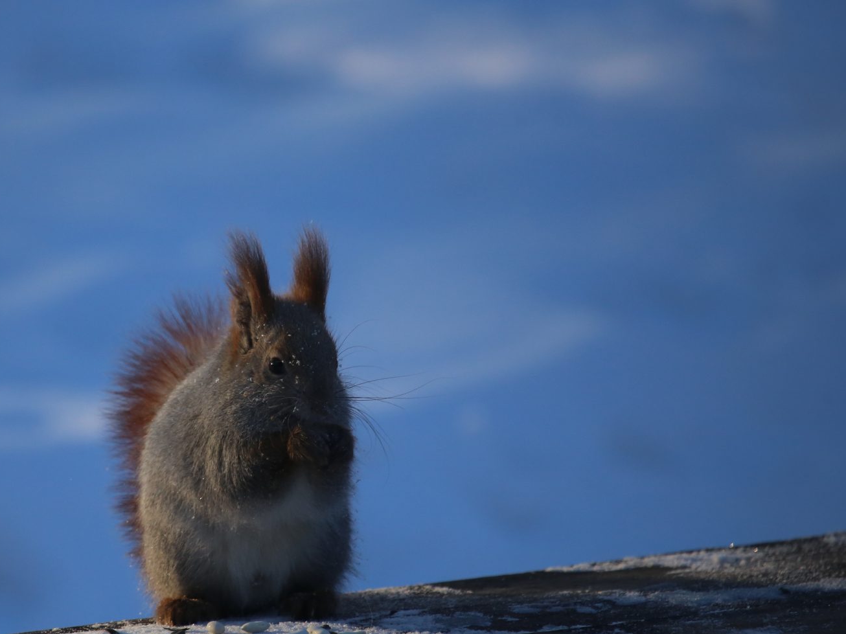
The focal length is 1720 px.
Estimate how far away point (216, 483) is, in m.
0.865
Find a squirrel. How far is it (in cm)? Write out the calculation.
Pixel: (241, 447)
Edges: (229, 614), (252, 236)
Apparent size = sqrt((252 - 229)^2 + (614 - 236)^2) = 379 px
Real size ≈ 19.5 cm
Depth = focal length * real size / apparent size = 1720 * 19.5 / 379 = 88.5 cm
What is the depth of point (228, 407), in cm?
87.5
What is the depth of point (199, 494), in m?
0.876
